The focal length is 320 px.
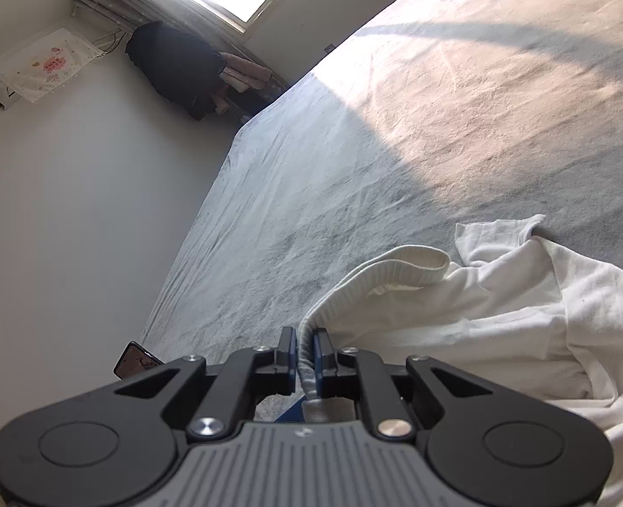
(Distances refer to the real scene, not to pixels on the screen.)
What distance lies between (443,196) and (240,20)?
103.92 inches

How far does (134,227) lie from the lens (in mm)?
1702

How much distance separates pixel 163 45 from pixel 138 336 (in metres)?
2.094

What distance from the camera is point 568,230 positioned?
180 millimetres

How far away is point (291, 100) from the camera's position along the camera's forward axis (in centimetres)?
123.7

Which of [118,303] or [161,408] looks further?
[118,303]

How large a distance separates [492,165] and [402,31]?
68.1 centimetres

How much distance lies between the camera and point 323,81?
1016mm

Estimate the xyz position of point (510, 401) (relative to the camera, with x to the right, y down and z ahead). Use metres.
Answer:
(0.047, 0.034, 0.059)

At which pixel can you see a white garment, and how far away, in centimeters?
(493, 316), 16.3 centimeters

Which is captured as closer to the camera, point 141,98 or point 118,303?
point 118,303

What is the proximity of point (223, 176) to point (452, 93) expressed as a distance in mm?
1210

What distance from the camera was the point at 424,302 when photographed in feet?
0.541

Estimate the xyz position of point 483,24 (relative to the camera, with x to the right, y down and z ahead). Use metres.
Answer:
(0.316, -0.415, 0.407)

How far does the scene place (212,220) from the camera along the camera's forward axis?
110.7cm

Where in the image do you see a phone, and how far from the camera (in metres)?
[134,359], 0.416 metres

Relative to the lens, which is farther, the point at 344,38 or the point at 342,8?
the point at 344,38

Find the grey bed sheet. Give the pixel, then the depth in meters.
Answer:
[342,187], 0.491 meters

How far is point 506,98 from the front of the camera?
297mm

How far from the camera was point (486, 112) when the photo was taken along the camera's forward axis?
0.317m
